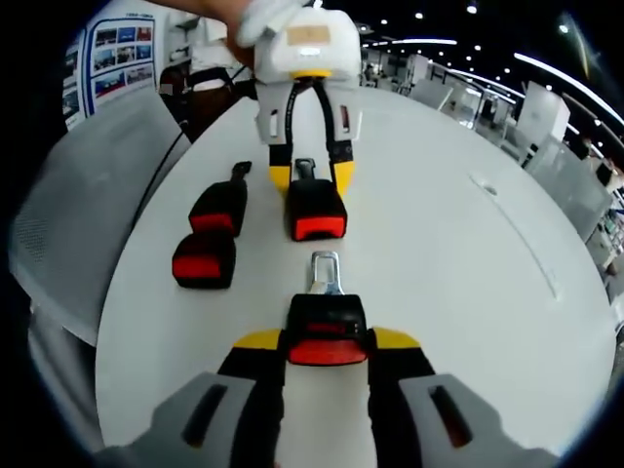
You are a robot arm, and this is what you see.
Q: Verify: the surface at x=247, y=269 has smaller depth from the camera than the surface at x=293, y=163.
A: Yes.
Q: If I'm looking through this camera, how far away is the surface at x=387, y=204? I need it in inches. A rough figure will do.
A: 9 inches.
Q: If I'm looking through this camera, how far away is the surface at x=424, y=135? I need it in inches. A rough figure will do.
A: 19 inches.
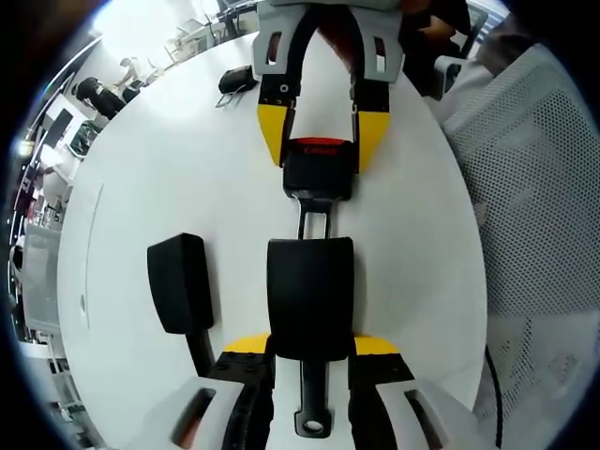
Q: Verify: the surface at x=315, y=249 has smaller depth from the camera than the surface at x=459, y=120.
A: Yes.
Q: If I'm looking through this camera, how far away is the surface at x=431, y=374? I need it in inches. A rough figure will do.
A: 4 inches.
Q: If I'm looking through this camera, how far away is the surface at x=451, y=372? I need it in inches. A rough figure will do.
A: 4 inches.
